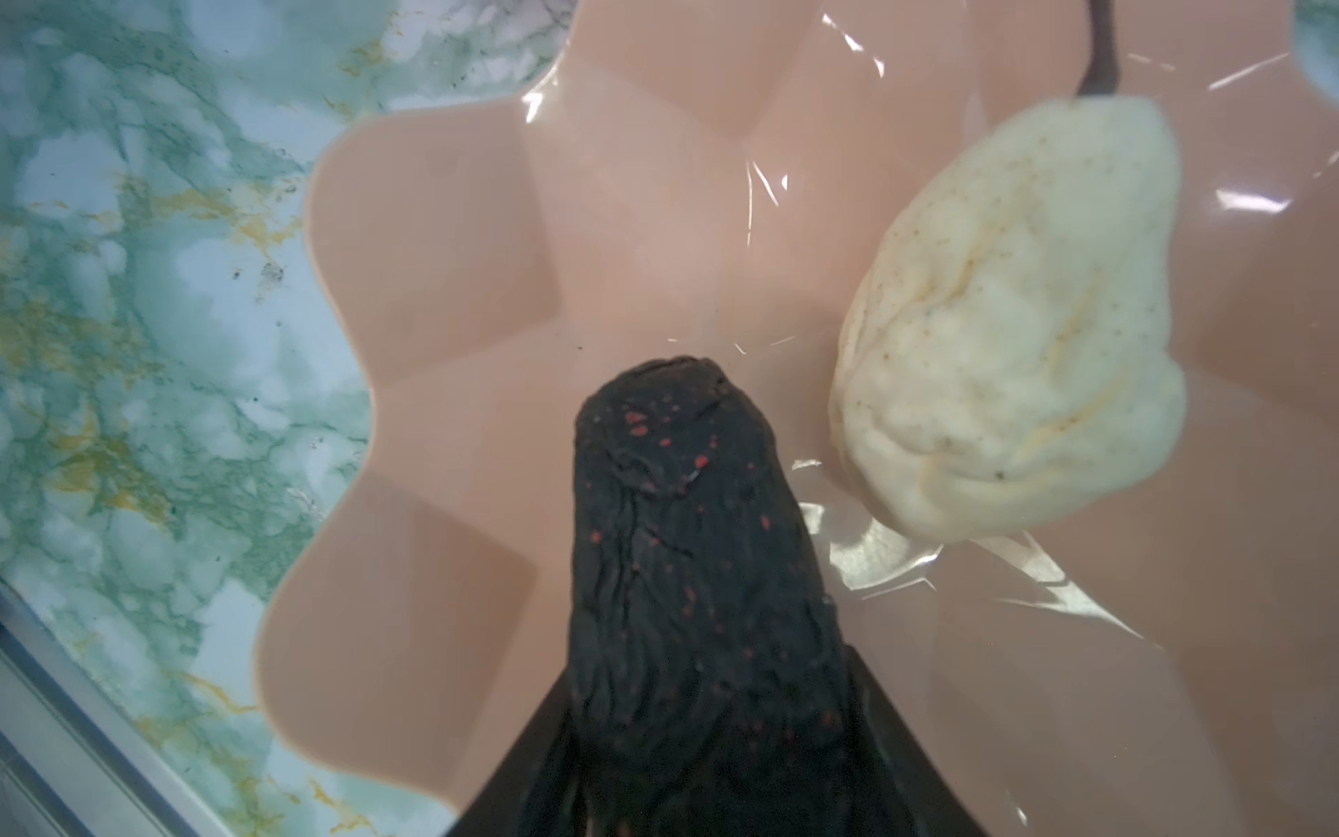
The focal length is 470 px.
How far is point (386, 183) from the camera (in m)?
0.098
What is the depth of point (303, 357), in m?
0.168
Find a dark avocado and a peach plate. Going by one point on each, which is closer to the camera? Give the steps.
Dark avocado: at (688, 542), depth ≈ 7.1 cm
Peach plate: at (448, 291), depth ≈ 11.0 cm
Depths: 7.1 < 11.0
Closer to the camera: dark avocado
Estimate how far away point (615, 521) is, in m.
0.073
